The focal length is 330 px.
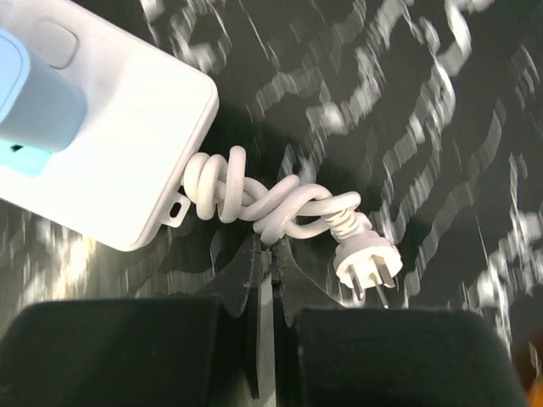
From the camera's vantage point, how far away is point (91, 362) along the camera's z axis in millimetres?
30

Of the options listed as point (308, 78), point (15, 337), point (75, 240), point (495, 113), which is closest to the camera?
point (15, 337)

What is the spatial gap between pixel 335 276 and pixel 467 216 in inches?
3.98

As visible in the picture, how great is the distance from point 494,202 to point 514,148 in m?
0.040

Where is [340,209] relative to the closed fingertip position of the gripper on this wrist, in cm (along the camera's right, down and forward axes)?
(3.3, -1.8, 0.4)

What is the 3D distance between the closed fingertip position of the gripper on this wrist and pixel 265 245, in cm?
0.3

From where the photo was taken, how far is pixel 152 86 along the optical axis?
131 millimetres

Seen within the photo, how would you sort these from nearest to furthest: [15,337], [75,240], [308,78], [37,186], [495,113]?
[15,337], [37,186], [75,240], [308,78], [495,113]

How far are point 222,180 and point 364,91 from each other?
0.109 metres

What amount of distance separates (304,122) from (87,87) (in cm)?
11.1

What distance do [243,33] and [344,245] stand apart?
0.127 meters

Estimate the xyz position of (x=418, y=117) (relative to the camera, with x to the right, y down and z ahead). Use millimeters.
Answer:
(92, -57, 208)

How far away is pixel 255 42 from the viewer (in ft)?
0.601

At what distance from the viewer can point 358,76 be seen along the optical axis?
19.8 centimetres

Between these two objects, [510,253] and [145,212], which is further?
[510,253]

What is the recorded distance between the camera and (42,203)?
0.126 metres

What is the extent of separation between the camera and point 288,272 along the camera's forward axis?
102mm

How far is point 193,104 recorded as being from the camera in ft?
0.443

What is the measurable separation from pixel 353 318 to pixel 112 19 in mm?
191

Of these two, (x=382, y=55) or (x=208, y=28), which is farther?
(x=382, y=55)

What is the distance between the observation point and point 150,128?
13.1 centimetres

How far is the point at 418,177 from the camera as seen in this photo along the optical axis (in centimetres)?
21.1

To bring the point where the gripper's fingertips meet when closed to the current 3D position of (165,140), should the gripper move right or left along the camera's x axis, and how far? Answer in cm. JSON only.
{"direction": "left", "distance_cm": 4.1}

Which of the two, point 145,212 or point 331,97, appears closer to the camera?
point 145,212

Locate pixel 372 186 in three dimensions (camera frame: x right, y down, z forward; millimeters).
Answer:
(62, -12, 204)

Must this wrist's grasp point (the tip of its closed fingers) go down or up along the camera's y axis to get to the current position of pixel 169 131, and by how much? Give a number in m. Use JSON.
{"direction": "up", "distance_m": 0.050}

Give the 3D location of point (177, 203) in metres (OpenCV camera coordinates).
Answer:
(-0.048, -0.001, 0.167)
